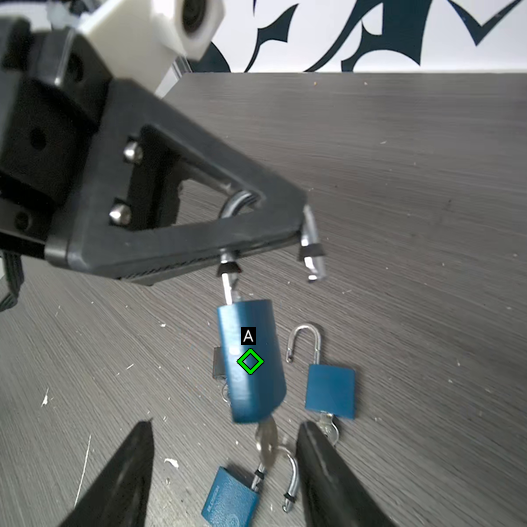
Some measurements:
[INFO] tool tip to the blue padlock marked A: 24 millimeters
